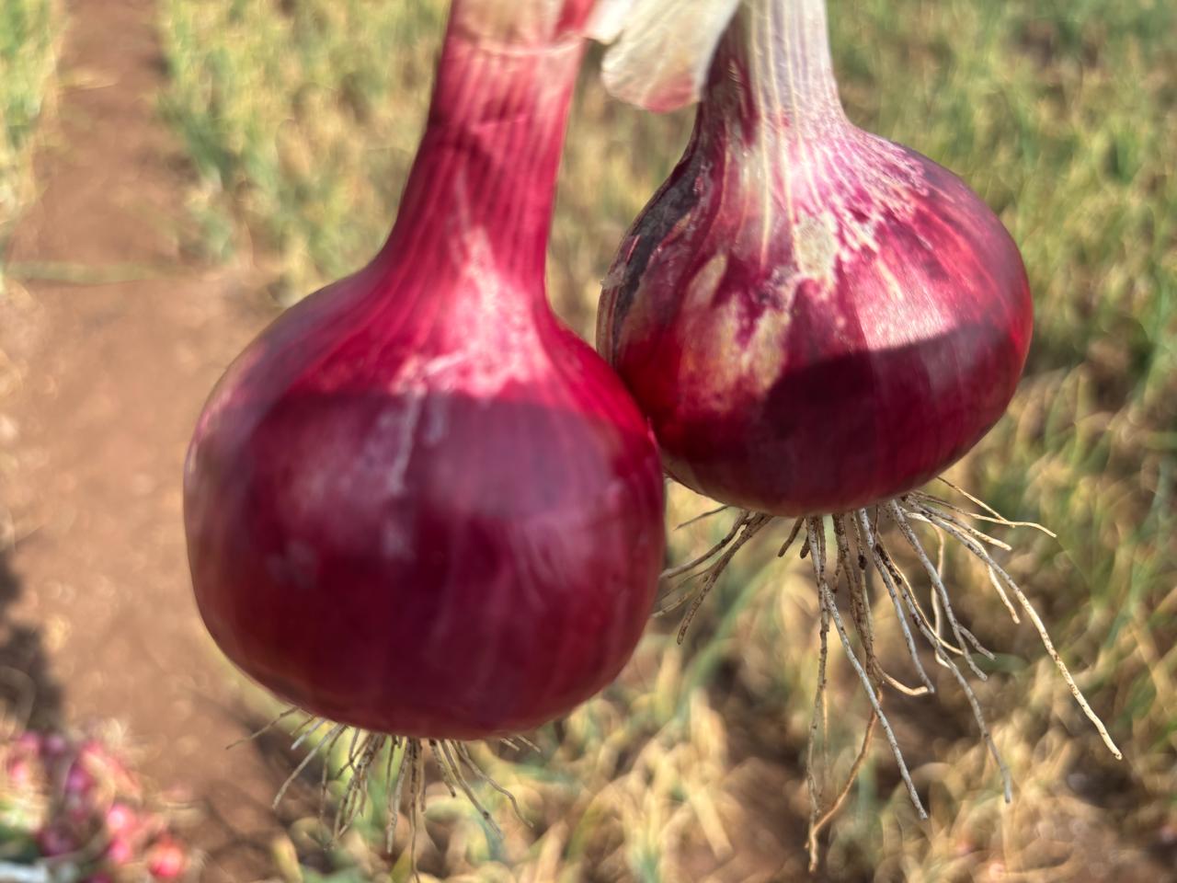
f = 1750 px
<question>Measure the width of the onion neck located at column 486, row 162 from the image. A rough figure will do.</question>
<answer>~0.02 m</answer>
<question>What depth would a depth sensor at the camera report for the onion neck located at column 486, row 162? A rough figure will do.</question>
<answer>~0.29 m</answer>
